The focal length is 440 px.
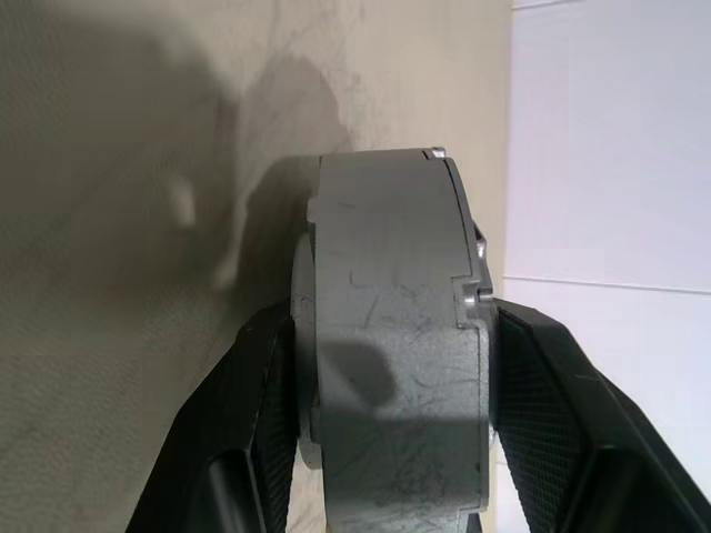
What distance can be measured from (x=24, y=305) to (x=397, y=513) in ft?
0.233

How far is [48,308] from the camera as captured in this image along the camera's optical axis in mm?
67

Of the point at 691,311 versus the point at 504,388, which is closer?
the point at 504,388

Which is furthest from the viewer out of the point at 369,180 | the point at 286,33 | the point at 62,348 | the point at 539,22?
the point at 539,22

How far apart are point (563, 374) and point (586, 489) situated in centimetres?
1.6

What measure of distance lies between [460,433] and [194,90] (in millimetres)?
85

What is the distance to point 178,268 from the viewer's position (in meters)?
0.088

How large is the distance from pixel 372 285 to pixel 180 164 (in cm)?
4.6

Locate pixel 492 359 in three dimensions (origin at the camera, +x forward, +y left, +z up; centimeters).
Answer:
(8.4, -2.6, -1.7)

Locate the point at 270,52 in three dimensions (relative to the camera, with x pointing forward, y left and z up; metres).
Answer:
(0.112, 0.023, 0.056)

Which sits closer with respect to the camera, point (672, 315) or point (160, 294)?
point (160, 294)

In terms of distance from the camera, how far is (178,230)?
88 mm

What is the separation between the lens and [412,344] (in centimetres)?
7.6

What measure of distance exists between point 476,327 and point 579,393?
0.063 ft

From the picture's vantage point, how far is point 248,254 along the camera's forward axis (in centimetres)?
10.8

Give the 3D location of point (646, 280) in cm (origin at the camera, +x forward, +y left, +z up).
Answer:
(63.9, -42.2, -1.8)

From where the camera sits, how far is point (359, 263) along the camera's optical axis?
0.080 m

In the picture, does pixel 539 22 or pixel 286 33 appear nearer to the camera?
pixel 286 33

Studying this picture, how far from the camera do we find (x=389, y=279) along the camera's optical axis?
79 millimetres

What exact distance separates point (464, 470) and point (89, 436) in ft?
0.216

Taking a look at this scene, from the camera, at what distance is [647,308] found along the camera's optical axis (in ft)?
2.136

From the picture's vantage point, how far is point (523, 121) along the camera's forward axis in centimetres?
62.8

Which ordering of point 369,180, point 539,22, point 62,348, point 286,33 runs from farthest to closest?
point 539,22, point 286,33, point 369,180, point 62,348
